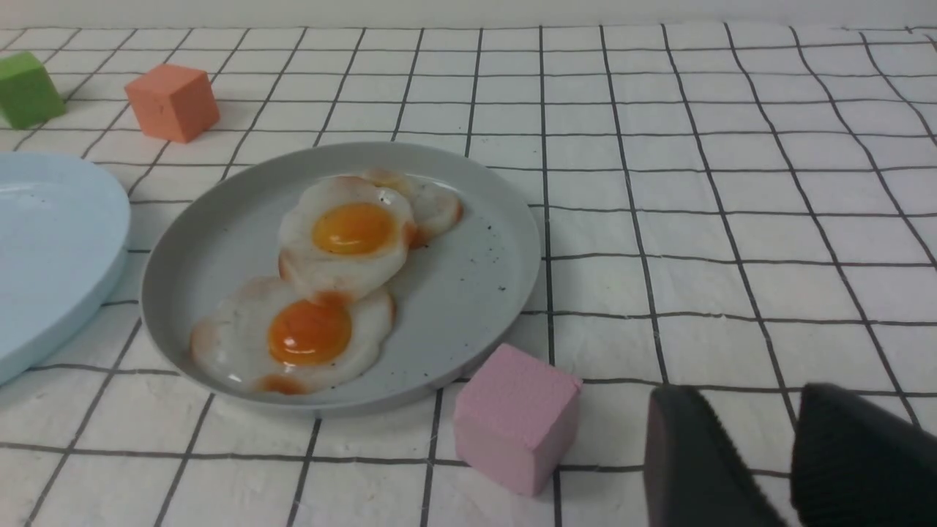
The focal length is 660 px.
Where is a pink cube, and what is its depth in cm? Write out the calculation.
Pixel: (515, 421)
Endpoints: (484, 473), (547, 364)
Apparent span = √((547 − 484)² + (473 − 364)²) = 126 px
Physical span ≈ 4.7 cm
Depth = focal length × physical span / apparent span = 660 × 4.7 / 126 = 24.6 cm
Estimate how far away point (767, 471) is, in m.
0.249
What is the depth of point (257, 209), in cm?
37.0
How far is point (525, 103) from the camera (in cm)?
45.7
